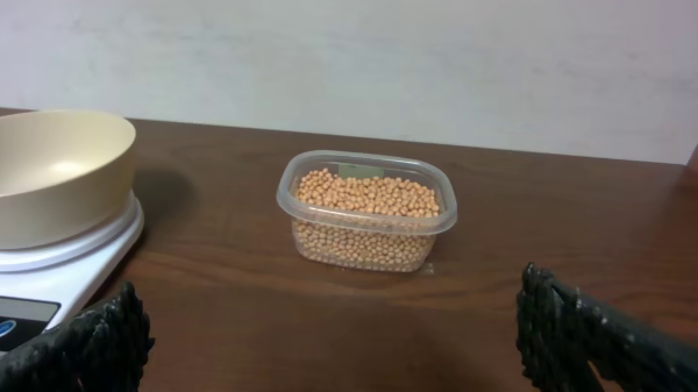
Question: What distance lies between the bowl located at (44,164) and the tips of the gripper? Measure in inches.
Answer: 16.0 inches

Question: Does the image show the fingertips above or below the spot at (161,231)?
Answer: below

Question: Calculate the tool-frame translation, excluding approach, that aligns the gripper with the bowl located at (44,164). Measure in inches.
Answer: 11.2 inches left / 2.8 inches down

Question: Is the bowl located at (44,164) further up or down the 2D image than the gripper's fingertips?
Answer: up

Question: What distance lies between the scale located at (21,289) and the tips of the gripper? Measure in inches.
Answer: 11.7 inches

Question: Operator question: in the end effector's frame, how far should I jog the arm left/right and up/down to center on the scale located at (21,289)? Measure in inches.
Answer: 9.0 inches left / 4.7 inches down

